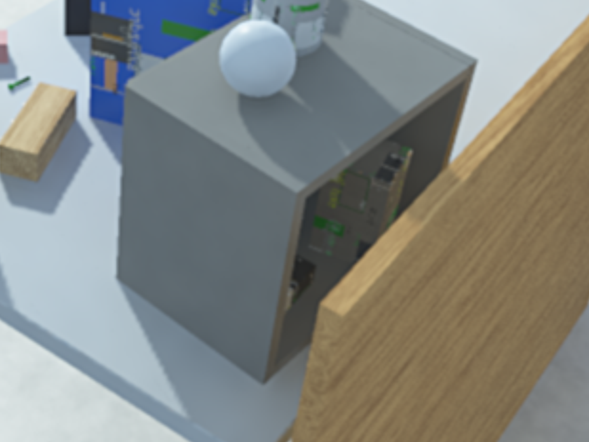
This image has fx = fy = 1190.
Operator: Distance of the surface at (x=260, y=345) relative to the ball seen at (x=258, y=58) (inches)?
Robot: 11
Operator: quick q: the ball seen at (x=258, y=58) under 20 inches from the cam? (yes/no)
Robot: No.
Operator: From where this photo was taken, how far away is the surface at (x=260, y=345) (inches)?
Robot: 44
Operator: From this vantage point, how far off is the surface at (x=345, y=25) (inches)?
Robot: 46
Operator: How far does the surface at (x=313, y=130) lie from the point of view of this shot (inches)?
Robot: 41
Operator: What's the camera depth reading for the surface at (x=372, y=44) (inches)?
Robot: 45
